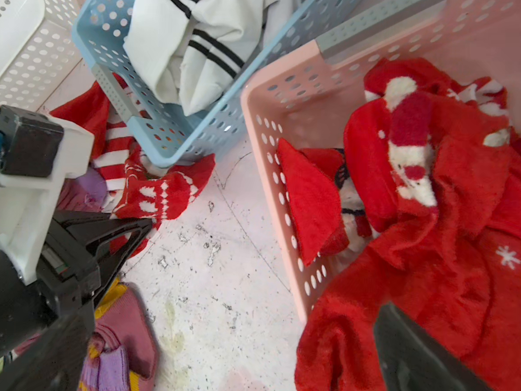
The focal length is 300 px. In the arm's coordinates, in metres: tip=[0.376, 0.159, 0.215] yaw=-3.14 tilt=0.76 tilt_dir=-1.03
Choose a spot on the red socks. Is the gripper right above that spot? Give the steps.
Red socks: at (477, 239)
Spot straight below the gripper: (307, 265)
Gap right in the picture: about 0.096 m
Gap up in the picture: about 0.018 m
Picture right, in the arm's axes = (cos(yaw), sin(yaw)) = (cos(-3.14), sin(-3.14)) = (-1.000, -0.002)
Picture up, in the arm's axes = (-sin(yaw), cos(yaw)) = (0.002, -1.000)
Move = gap right * picture right + gap up * picture up = 0.096 * (-1.000, -0.002) + 0.018 * (0.002, -1.000) = (-0.096, -0.018) m
Target = tip + move = (0.376, 0.159) + (-0.096, -0.018) = (0.280, 0.141) m
Distance to move = sqrt((-0.096)^2 + (-0.018)^2) = 0.098 m
Lined up (within 0.02 m)? 0.098 >= 0.02, so no
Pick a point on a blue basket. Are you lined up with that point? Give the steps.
Blue basket: at (98, 10)
Spot straight below the gripper: (307, 265)
Gap right in the picture: about -0.219 m
Gap up in the picture: about 0.231 m
Picture right, in the arm's axes = (cos(yaw), sin(yaw)) = (cos(-3.14), sin(-3.14)) = (-1.000, -0.002)
Picture up, in the arm's axes = (-sin(yaw), cos(yaw)) = (0.002, -1.000)
Move = gap right * picture right + gap up * picture up = -0.219 * (-1.000, -0.002) + 0.231 * (0.002, -1.000) = (0.219, -0.231) m
Target = tip + move = (0.376, 0.159) + (0.219, -0.231) = (0.595, -0.072) m
Distance to move = sqrt(0.219^2 + (-0.231)^2) = 0.318 m
Lined up (within 0.02 m)? 0.318 >= 0.02, so no
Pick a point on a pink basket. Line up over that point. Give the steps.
Pink basket: at (281, 85)
Spot straight below the gripper: (307, 265)
Gap right in the picture: about -0.018 m
Gap up in the picture: about 0.121 m
Picture right, in the arm's axes = (cos(yaw), sin(yaw)) = (cos(-3.14), sin(-3.14)) = (-1.000, -0.002)
Picture up, in the arm's axes = (-sin(yaw), cos(yaw)) = (0.002, -1.000)
Move = gap right * picture right + gap up * picture up = -0.018 * (-1.000, -0.002) + 0.121 * (0.002, -1.000) = (0.018, -0.121) m
Target = tip + move = (0.376, 0.159) + (0.018, -0.121) = (0.394, 0.038) m
Distance to move = sqrt(0.018^2 + (-0.121)^2) = 0.122 m
Lined up already (within 0.02 m)? 0.122 >= 0.02, so no
